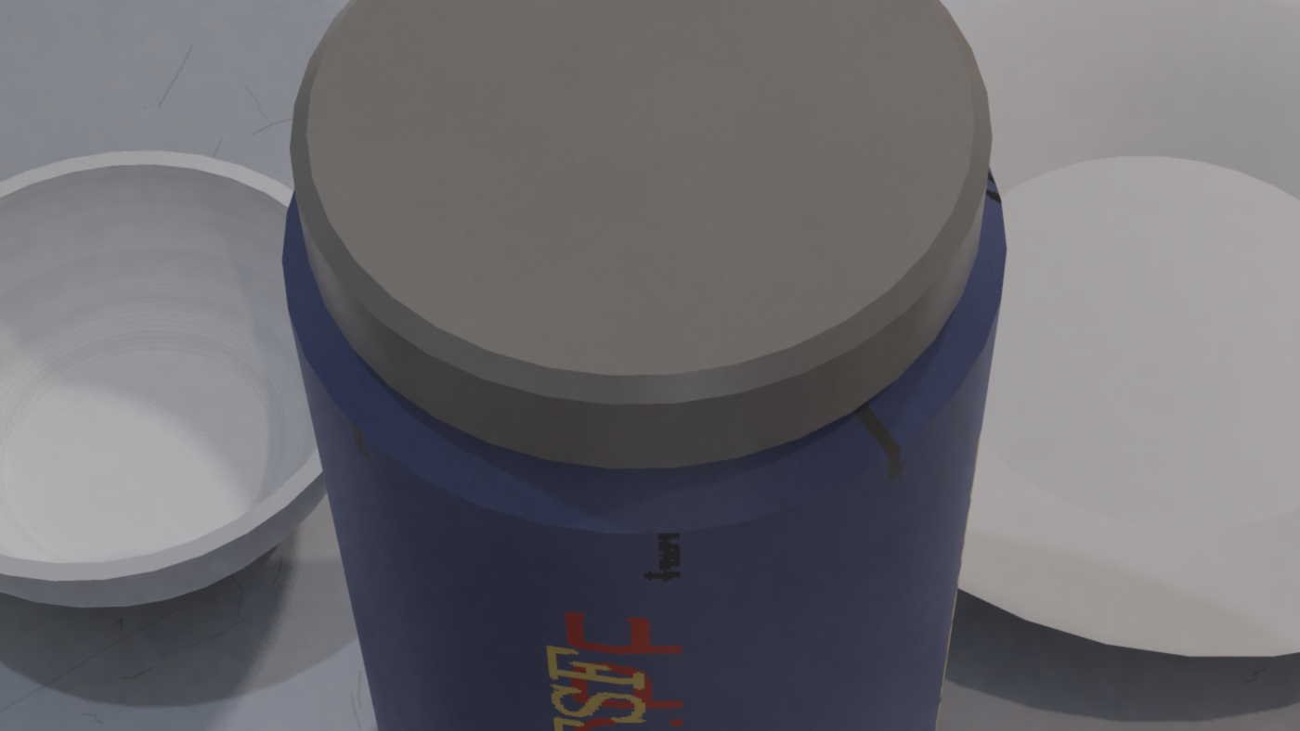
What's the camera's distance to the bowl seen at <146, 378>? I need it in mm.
I'd estimate 423 millimetres.
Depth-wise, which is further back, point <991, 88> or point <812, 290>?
Point <991, 88> lies farther out.
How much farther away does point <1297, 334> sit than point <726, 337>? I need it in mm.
Something like 177 millimetres.
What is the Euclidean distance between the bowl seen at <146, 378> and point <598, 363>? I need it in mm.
It comes to 194 millimetres.
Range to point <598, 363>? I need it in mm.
Depth: 246 millimetres.
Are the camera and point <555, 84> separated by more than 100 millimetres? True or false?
True.
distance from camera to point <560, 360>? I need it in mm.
The depth is 247 millimetres.
